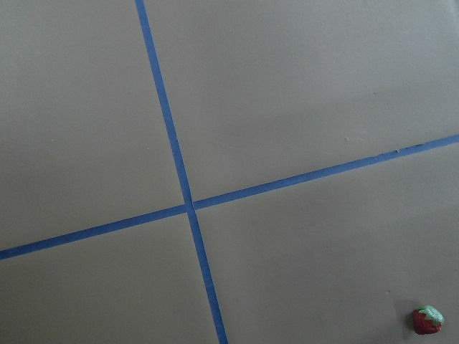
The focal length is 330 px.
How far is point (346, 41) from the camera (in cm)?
42.8
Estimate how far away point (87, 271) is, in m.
0.376
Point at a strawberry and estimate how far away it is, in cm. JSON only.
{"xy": [427, 319], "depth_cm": 37.8}
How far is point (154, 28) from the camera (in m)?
0.408
